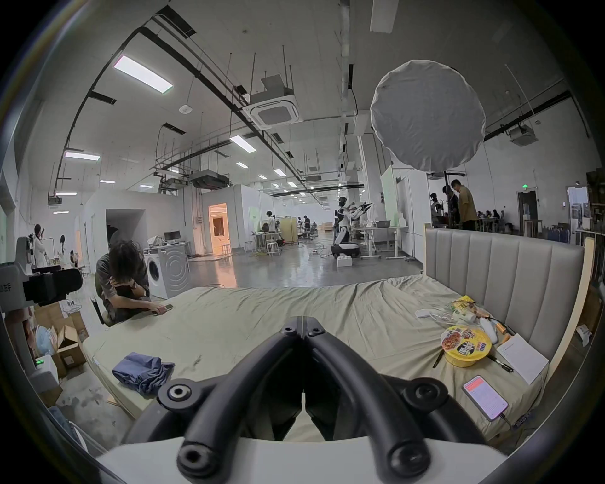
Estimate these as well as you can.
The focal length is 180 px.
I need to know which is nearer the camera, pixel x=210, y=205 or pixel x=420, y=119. pixel x=420, y=119
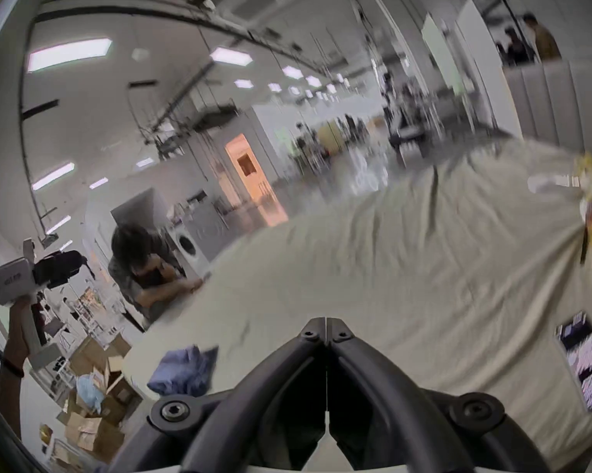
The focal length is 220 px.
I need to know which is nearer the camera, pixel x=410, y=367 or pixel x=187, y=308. pixel x=410, y=367
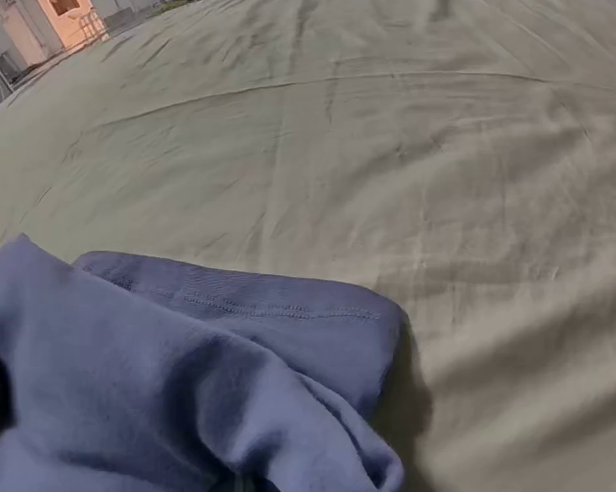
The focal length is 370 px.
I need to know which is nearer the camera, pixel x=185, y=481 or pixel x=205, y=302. pixel x=185, y=481
